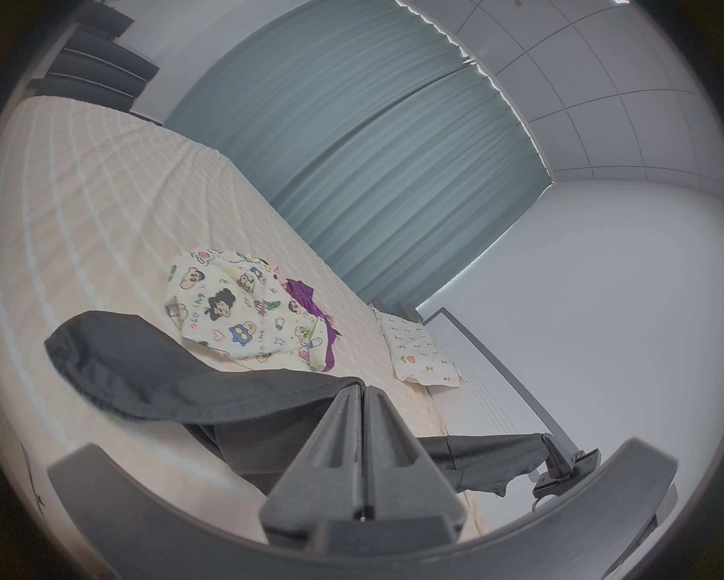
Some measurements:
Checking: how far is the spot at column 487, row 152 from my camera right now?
4.7 ft
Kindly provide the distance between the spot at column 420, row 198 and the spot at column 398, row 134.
1.9 ft
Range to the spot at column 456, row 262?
5.9 ft
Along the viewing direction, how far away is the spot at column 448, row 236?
5.6 ft
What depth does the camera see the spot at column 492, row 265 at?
5.0 ft
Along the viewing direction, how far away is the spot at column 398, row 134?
4.5 ft
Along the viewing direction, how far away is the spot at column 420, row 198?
5.1 ft
